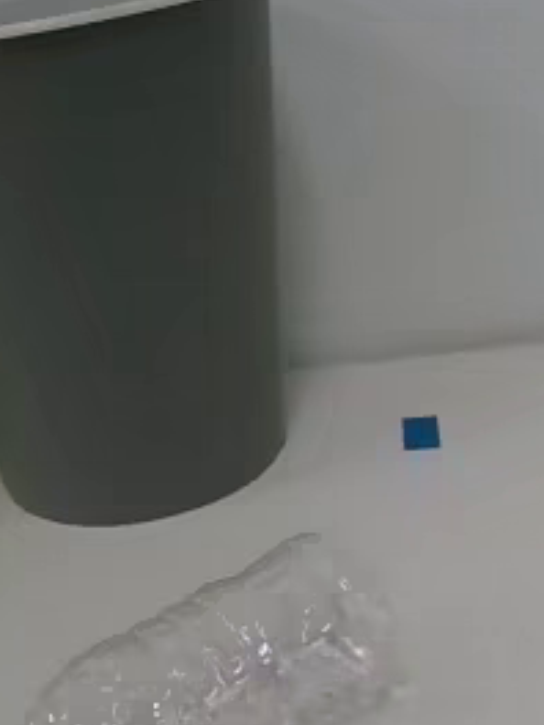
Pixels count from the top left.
please estimate depth for the PET bottle at pixel column 204, row 701
In cm, please. Digits only. 35.4
quick q: the spot at pixel column 83, row 597 farther from cam than the spot at pixel column 388, row 333? True or false? False.
How far back from the lens is the gray bin at pixel column 108, row 275? In cm, please. Digits only. 47.2
Judging from the image, how far is the gray bin at pixel column 108, row 275 from the spot at pixel column 83, row 597? In cm, please. Digits only. 14.1
How distant is the spot at pixel column 388, row 333 from the PET bottle at pixel column 204, row 701? In cm, please. Digits only. 36.2
